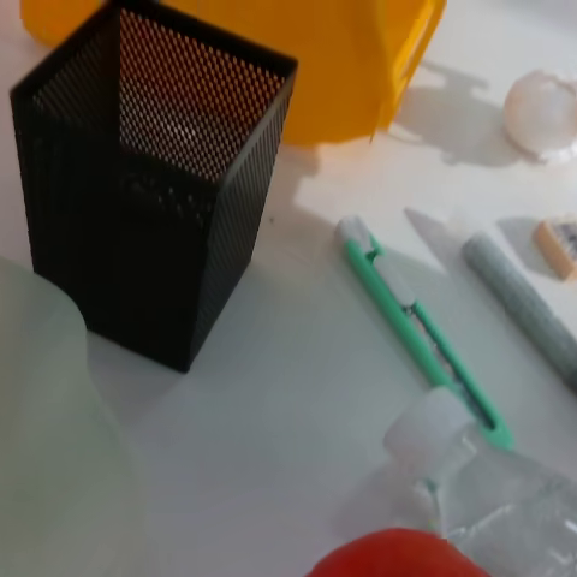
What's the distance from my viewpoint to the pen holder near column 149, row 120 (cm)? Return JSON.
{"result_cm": 30.7}
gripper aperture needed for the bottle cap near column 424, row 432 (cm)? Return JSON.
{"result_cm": 1.9}
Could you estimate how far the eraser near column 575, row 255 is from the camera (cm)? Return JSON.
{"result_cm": 36.9}
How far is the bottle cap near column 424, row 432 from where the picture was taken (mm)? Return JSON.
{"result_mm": 264}
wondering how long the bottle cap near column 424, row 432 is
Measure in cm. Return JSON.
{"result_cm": 3.2}
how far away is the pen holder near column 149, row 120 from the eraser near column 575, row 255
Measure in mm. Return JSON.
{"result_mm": 219}
